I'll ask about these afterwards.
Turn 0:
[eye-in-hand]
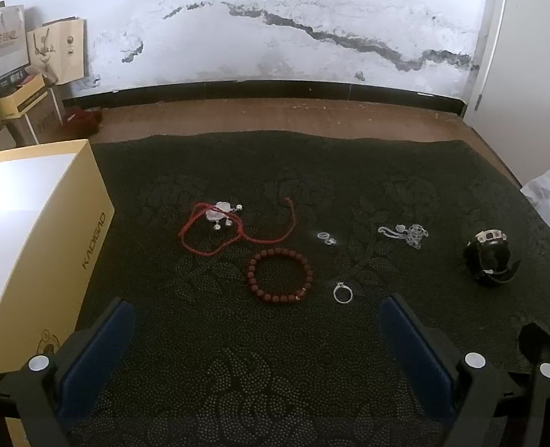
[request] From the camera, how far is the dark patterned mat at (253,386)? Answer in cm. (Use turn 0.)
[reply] About 22.2 cm from the camera.
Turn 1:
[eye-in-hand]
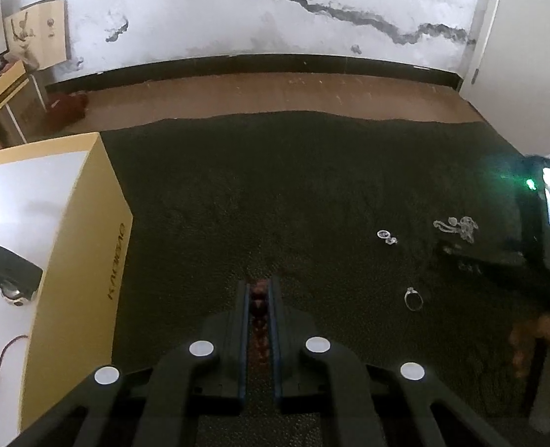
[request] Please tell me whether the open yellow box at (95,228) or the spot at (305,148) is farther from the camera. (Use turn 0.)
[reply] The spot at (305,148) sits farther back.
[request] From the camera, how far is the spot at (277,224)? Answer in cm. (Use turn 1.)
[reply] It's about 29.4 cm away.
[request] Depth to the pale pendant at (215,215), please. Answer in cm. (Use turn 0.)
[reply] The pale pendant at (215,215) sits about 34.2 cm away.
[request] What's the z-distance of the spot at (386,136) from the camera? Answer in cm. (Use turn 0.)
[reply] 135.0 cm.
